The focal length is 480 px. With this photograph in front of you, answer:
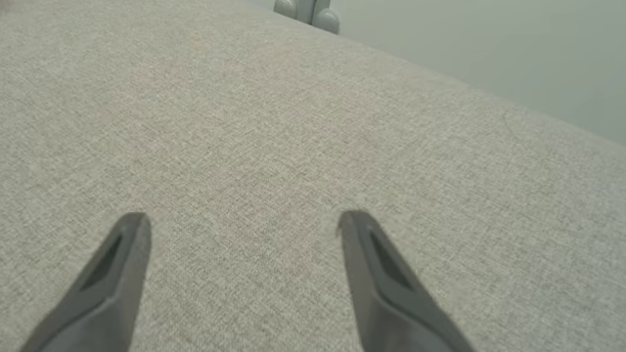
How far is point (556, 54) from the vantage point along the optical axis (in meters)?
0.545

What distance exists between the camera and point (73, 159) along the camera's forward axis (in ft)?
0.634

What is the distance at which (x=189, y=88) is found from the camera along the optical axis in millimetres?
248

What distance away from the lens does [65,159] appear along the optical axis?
0.193m

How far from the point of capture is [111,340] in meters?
0.073

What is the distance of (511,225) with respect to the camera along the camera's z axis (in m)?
0.206

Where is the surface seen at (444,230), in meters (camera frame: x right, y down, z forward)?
(0.049, 0.021, 0.196)

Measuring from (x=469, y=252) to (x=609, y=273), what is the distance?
52mm

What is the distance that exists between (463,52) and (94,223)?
523mm

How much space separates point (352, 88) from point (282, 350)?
0.166 m

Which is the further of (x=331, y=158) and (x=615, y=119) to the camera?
(x=615, y=119)

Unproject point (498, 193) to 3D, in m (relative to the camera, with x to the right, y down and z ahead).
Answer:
(0.077, 0.007, 0.221)

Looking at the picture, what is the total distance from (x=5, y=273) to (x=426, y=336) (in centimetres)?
14.2

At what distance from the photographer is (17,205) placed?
17.1 cm

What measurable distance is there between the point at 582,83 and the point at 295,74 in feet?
1.270

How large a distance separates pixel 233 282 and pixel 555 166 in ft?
0.542

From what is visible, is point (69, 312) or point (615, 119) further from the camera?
point (615, 119)

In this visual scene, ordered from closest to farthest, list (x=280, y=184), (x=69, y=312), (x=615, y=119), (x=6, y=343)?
(x=69, y=312), (x=6, y=343), (x=280, y=184), (x=615, y=119)

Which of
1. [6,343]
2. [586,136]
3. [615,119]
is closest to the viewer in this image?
[6,343]

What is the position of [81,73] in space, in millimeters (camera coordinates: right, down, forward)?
(-126, -56, 247)

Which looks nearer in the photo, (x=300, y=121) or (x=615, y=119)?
(x=300, y=121)

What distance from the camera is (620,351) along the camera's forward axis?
169 millimetres

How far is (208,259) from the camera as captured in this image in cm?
16.6
